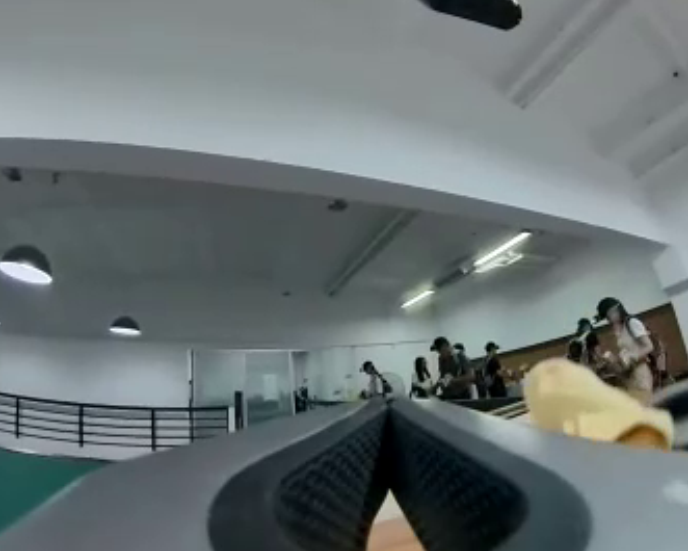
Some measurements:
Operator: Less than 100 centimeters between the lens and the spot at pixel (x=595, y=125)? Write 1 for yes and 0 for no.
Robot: 0
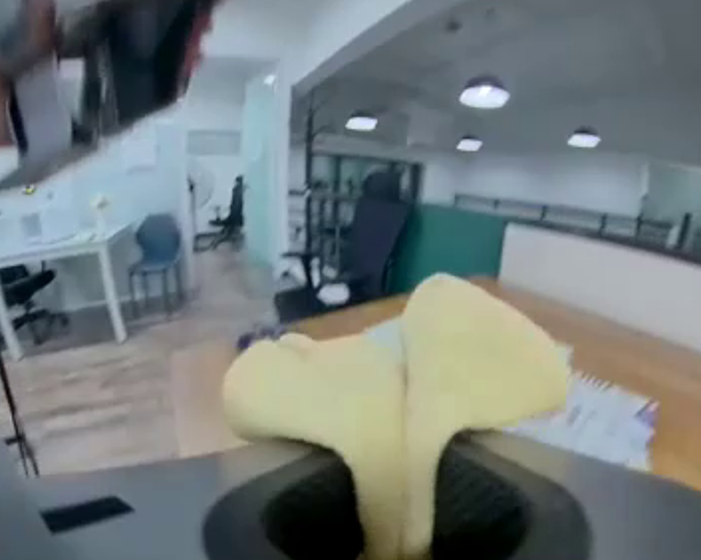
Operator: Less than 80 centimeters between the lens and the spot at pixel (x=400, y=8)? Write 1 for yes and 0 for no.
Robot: 0
